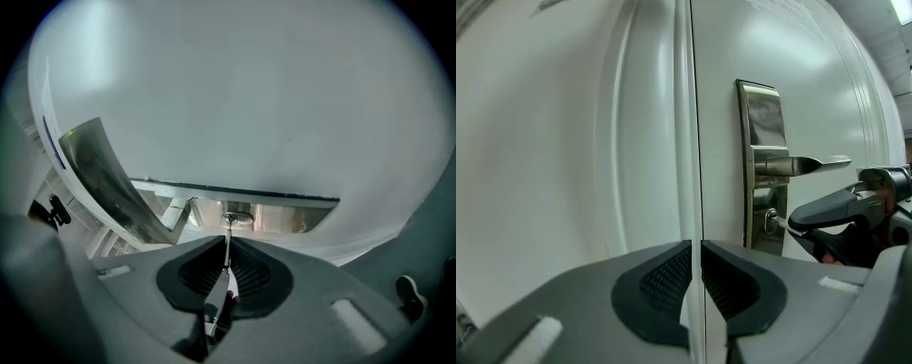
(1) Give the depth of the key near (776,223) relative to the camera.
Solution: About 168 millimetres
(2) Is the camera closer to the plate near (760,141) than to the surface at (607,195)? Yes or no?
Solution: No
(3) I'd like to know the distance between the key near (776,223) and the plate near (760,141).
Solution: About 118 millimetres
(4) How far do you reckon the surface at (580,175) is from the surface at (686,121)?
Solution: About 134 millimetres
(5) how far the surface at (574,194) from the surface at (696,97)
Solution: About 184 millimetres
